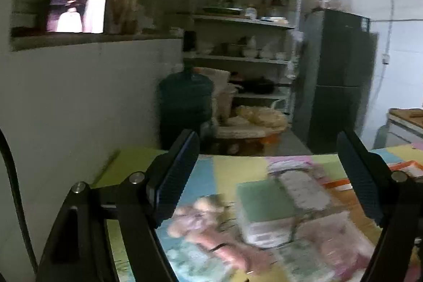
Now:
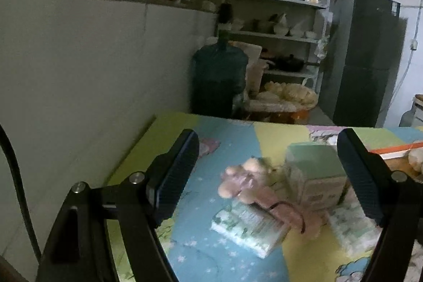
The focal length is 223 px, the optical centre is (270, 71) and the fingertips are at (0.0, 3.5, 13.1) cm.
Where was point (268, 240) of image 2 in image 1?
[214, 278]
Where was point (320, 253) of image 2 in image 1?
out of view
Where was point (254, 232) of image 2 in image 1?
[200, 270]
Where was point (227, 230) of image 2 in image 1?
[176, 267]
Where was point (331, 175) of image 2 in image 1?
[276, 217]
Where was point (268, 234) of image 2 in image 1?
[214, 272]
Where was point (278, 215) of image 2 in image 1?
[223, 255]
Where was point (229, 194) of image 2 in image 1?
[177, 234]
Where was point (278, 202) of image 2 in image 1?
[222, 244]
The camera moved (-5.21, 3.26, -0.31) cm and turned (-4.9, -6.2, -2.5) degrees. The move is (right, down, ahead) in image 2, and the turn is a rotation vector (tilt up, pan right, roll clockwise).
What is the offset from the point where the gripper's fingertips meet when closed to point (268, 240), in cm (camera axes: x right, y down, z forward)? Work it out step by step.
Same point in image 1: (214, 278)
Lens distortion: too large to triangulate
Depth ~ 18.8 cm
Right of the camera ~ -0.2 cm
Down from the camera ~ 18.0 cm
Offset = (right, down, depth) - fingertips = (-0.2, 18.0, 18.8) - (0.0, 3.5, 13.1) = (-0.2, 14.5, 5.7) cm
Between the fingers? no
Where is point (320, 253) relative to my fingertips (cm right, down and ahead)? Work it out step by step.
Same point in image 1: out of view, so can't triangulate
Depth ~ 19.3 cm
Right of the camera ~ 6.0 cm
Down from the camera ~ 21.4 cm
Offset = (right, down, depth) - fingertips = (6.0, 21.4, 19.3) - (0.0, 3.5, 13.1) = (6.0, 17.9, 6.2) cm
Between the fingers? no
